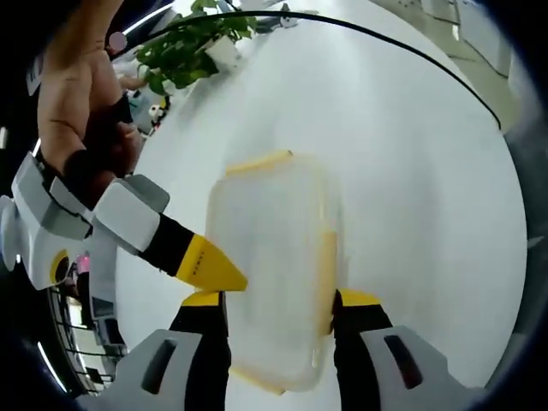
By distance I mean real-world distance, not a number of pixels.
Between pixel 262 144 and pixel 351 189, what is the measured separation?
14.0 cm

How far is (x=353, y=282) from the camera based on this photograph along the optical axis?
0.466ft

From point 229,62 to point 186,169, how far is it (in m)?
0.317

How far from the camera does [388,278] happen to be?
0.127 meters

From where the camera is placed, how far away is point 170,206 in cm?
33.5

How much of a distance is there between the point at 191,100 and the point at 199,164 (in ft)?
1.225

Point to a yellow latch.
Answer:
[257, 162]

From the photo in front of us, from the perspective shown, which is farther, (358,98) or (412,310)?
(358,98)

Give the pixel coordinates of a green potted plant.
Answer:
[190,47]

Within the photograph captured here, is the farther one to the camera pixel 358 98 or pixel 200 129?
pixel 200 129

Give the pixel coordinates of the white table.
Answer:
(411, 171)

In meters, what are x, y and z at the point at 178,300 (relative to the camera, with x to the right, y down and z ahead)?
(-0.175, 0.165, 0.252)

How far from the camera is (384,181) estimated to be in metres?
0.151

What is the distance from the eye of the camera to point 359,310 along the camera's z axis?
0.232 ft

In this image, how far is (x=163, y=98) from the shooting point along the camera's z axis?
0.612 meters

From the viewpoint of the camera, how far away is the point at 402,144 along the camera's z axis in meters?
0.148

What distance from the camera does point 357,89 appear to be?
0.191m

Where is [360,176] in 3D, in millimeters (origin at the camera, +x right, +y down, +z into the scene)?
(80, -29, 165)

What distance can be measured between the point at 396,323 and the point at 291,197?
0.168 meters

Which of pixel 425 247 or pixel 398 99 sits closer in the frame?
pixel 425 247

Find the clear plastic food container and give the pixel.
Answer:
(272, 272)
